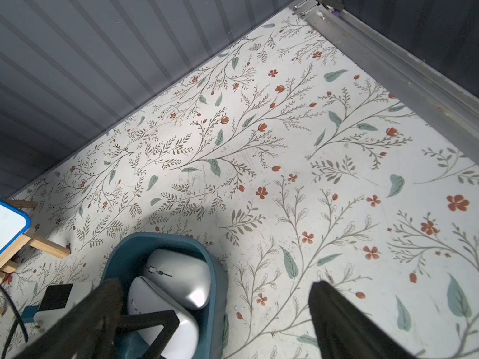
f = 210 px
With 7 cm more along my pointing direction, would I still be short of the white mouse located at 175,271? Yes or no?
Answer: Yes
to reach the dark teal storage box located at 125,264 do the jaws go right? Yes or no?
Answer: No
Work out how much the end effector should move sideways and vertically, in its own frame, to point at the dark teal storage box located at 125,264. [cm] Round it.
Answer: Left by 13 cm, then down by 15 cm
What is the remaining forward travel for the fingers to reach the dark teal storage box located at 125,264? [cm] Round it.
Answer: 15 cm
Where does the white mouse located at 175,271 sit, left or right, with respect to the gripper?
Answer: Left
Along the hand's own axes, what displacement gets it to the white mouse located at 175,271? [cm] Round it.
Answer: Left by 6 cm, then down by 15 cm, then forward by 13 cm
